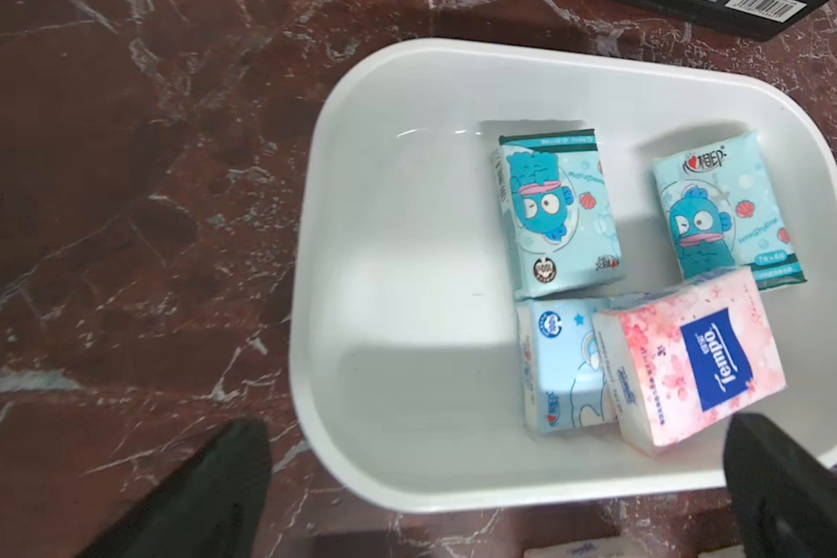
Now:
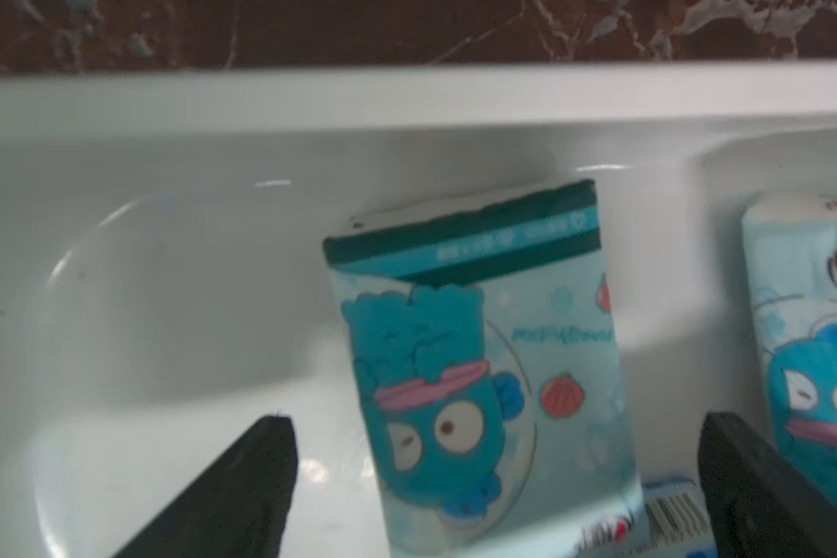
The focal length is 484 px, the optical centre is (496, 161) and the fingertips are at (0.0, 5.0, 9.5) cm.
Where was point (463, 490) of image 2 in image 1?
[552, 229]
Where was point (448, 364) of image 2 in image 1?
[546, 179]
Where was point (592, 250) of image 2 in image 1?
[596, 150]
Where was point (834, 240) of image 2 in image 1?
[684, 157]
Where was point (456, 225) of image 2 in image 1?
[547, 134]
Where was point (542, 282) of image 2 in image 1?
[578, 157]
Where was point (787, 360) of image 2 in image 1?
[675, 211]
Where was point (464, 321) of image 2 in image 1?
[551, 165]
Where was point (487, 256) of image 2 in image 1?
[558, 145]
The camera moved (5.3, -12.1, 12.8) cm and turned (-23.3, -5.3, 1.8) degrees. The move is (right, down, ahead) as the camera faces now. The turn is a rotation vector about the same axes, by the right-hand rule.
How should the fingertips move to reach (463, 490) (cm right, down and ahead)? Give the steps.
In image 1: (552, 229)
Lens distortion: small
Without the rotation = (552, 229) rotated by (23.3, 5.3, -1.8) degrees = (600, 25)
Shift in y = 25 - 490 = -465 px
Pixels from centre = 25 - 161 = -136 px
Depth = (focal length * move down - pixels from centre * move ahead) / shift = (484 * (-12.1) - (-136) * 12.8) / (-465) = (-5856.4 - (-1740.8)) / (-465) = -4115.6 / (-465) = 8.9 cm
Right of the camera: about -0.6 cm
Down from the camera: about 5.7 cm
From the fingertips = (right, down, depth) - fingertips = (-0.6, 5.7, 8.9) - (0.0, 5.0, 9.5) = (-0.6, 0.7, -0.6) cm
Is that point where the fingertips would close? yes
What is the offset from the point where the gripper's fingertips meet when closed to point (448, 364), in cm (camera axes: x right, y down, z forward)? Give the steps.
In image 1: (546, 179)
Lens distortion: small
Without the rotation = (546, 179) rotated by (23.3, 5.3, -1.8) degrees = (595, -30)
Shift in y = -30 - 364 = -394 px
Pixels from centre = -30 - 161 = -191 px
Depth = (focal length * move down - pixels from centre * move ahead) / shift = (484 * (-12.1) - (-191) * 12.8) / (-394) = (-5856.4 - (-2444.8)) / (-394) = -3411.6 / (-394) = 8.7 cm
Right of the camera: about -0.9 cm
Down from the camera: about 3.4 cm
From the fingertips = (right, down, depth) - fingertips = (-0.9, 3.4, 8.7) - (0.0, 5.0, 9.5) = (-0.9, -1.6, -0.8) cm
Is that point where the fingertips would close? no
